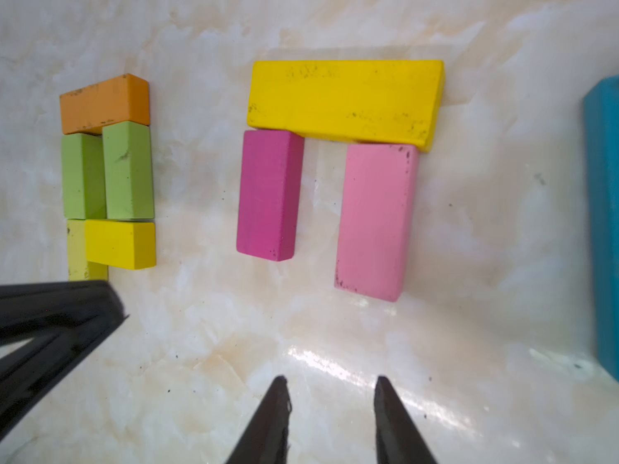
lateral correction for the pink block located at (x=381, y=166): Right
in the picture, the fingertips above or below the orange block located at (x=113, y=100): Below
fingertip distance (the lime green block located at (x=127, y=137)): 19.9 centimeters
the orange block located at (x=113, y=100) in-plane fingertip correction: 15.1 centimeters left, 8.3 centimeters up
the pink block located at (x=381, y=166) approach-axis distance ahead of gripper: 5.3 centimeters
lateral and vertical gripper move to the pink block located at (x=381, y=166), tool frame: 1.8 centimeters right, 6.2 centimeters up
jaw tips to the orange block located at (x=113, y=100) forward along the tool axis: 14.3 centimeters
